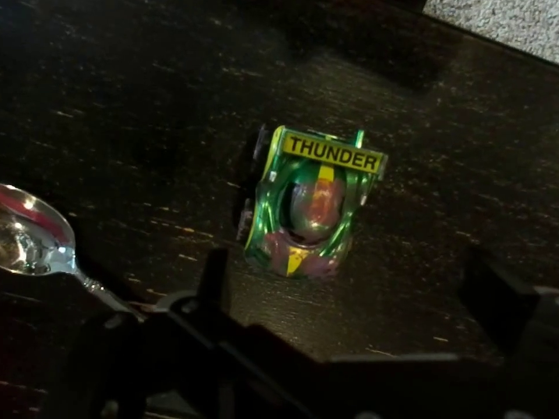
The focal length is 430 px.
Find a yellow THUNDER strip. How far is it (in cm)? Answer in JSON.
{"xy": [332, 153], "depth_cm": 19.9}
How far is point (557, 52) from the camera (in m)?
0.654
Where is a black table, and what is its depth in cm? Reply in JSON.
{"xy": [124, 116], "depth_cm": 23.1}
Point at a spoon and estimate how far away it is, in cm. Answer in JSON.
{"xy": [7, 227], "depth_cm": 21.5}
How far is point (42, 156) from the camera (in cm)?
23.1
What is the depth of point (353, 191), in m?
0.208
